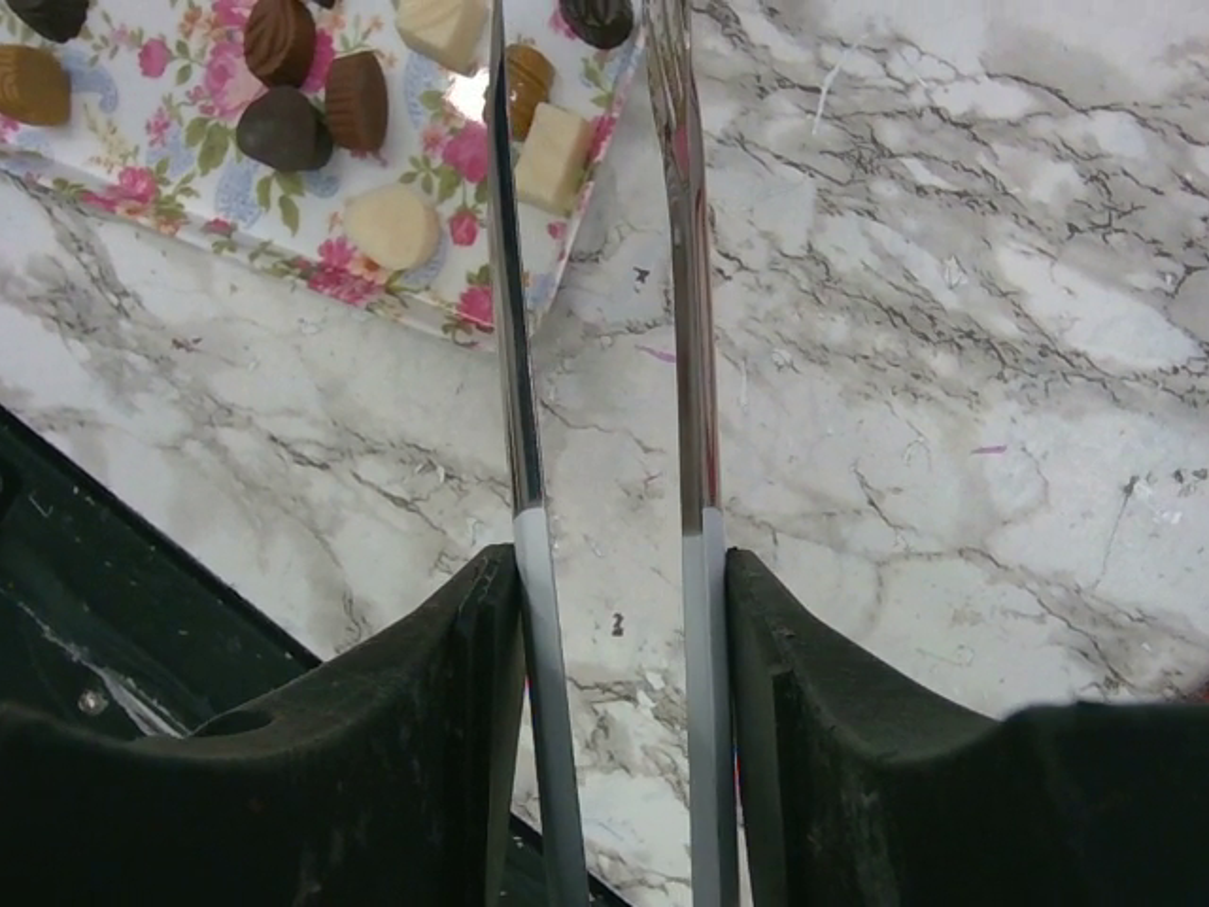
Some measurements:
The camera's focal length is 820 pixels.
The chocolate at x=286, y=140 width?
Best guess: 3.3cm.

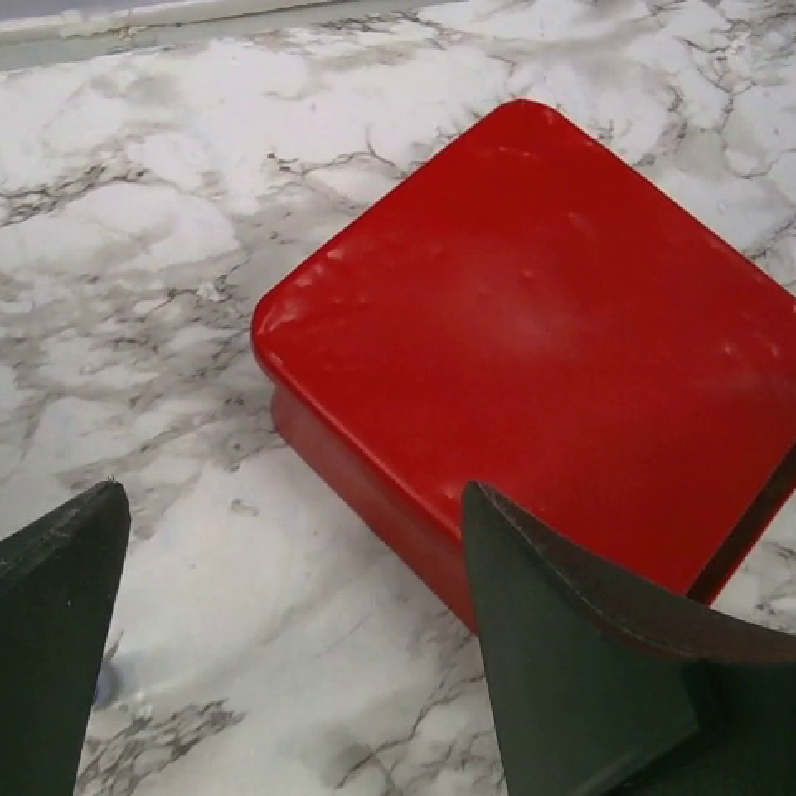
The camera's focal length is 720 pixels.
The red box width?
Best guess: 19.7cm.

